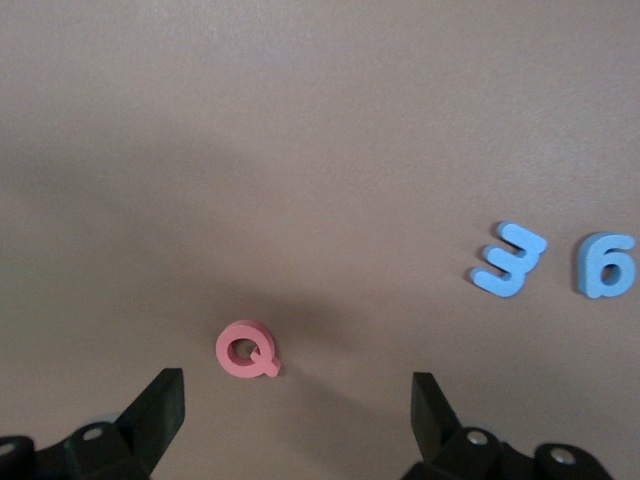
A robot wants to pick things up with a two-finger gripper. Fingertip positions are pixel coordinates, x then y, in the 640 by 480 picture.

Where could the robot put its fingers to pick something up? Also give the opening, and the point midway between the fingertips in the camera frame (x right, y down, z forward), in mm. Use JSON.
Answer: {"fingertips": [[460, 322], [554, 191]], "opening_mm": 83, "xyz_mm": [96, 8, 204]}

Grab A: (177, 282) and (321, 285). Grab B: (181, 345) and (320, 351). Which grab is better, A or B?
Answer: B

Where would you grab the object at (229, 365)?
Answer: [[204, 323], [297, 373]]

